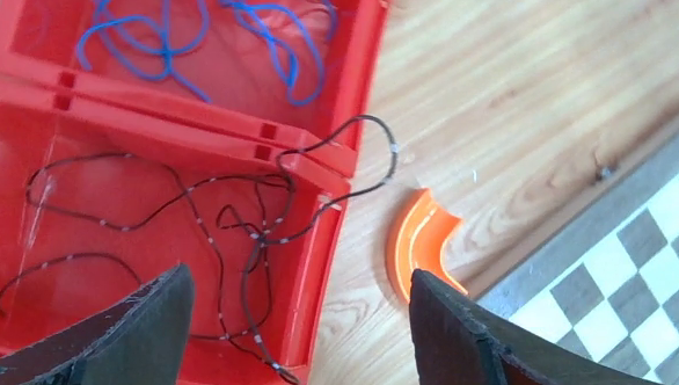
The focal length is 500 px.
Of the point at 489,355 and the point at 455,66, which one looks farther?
the point at 455,66

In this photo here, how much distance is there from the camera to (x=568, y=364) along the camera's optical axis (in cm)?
8.4

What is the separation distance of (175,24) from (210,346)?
0.623 feet

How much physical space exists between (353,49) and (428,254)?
0.131 m

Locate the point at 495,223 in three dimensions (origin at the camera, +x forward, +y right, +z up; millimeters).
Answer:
(345, 104, -21)

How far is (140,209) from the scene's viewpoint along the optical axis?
0.929ft

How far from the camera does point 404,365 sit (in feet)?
1.059

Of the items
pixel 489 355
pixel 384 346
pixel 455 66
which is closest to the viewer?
pixel 489 355

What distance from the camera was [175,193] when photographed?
0.947 ft

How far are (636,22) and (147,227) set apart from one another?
1.215 ft

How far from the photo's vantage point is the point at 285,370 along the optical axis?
0.824 ft

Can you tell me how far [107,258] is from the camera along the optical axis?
0.276 metres

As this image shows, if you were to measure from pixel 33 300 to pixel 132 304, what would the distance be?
0.204m

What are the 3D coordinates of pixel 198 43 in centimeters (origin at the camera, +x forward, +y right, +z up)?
(29.7, -8.4, 8.8)

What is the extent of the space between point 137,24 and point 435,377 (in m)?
0.261

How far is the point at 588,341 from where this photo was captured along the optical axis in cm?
33.0

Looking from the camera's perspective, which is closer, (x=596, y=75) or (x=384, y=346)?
(x=384, y=346)

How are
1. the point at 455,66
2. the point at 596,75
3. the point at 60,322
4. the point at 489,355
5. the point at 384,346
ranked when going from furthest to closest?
the point at 596,75, the point at 455,66, the point at 384,346, the point at 60,322, the point at 489,355

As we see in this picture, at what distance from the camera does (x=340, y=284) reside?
0.314 m

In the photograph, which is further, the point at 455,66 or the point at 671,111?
the point at 671,111

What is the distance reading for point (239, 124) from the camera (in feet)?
0.740

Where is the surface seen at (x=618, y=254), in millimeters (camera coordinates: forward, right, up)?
(340, 183, -41)
